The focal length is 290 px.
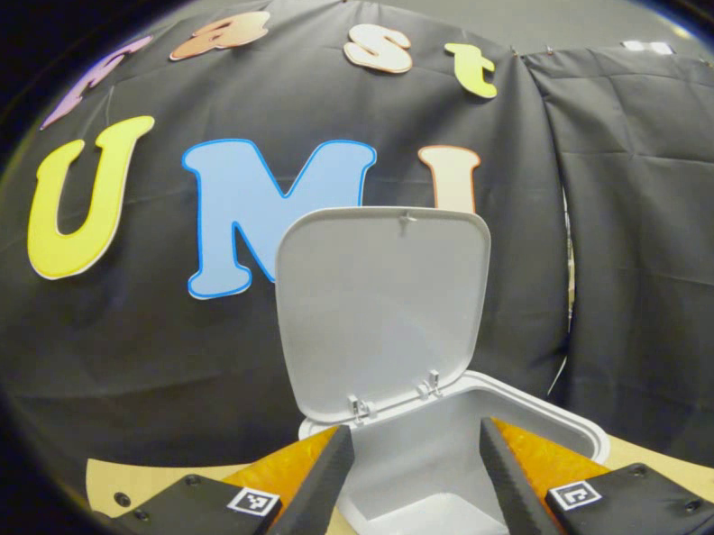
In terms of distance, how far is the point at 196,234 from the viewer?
469 millimetres

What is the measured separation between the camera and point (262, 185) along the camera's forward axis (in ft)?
1.677

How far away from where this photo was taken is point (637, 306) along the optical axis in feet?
1.756

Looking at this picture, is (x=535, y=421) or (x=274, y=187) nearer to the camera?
(x=535, y=421)

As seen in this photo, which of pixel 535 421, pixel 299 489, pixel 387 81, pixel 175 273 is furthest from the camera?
pixel 387 81

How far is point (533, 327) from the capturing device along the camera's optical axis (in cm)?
62.2

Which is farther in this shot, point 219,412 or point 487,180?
point 487,180

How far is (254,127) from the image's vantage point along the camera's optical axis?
1.596 ft

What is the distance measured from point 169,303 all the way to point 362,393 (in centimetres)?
41.2

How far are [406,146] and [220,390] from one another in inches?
28.64

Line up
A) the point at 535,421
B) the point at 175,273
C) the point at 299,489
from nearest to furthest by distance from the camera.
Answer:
the point at 299,489
the point at 535,421
the point at 175,273

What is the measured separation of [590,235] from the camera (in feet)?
1.998

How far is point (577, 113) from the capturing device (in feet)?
2.053

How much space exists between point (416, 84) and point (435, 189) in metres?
0.348

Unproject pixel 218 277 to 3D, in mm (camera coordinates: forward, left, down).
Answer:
(487, 256, 14)

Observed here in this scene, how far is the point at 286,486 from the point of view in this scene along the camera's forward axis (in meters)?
0.071

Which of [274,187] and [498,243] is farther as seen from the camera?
[498,243]

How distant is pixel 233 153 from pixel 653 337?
1186 millimetres

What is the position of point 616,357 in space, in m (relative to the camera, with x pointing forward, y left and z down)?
(0.562, -0.770, 0.290)

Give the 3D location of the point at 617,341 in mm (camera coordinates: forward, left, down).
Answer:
(568, -771, 234)

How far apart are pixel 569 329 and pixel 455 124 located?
0.728 m

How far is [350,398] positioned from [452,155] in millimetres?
673

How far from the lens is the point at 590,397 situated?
0.549 metres
